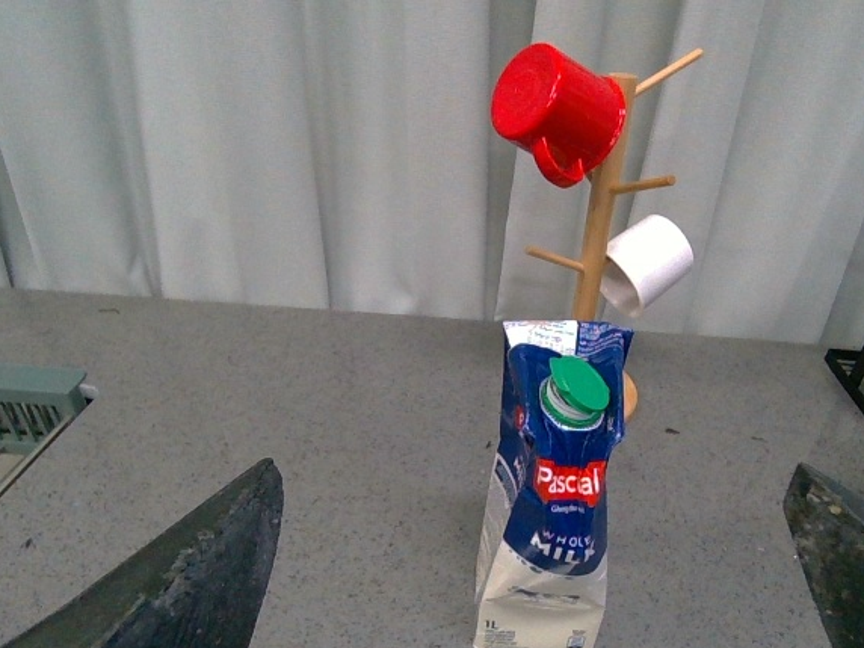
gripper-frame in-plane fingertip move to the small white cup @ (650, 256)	right by 6 inches, down by 4 inches
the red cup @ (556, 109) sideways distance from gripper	right by 2 inches
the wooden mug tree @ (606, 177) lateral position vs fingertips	right by 4 inches
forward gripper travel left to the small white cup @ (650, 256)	16 inches
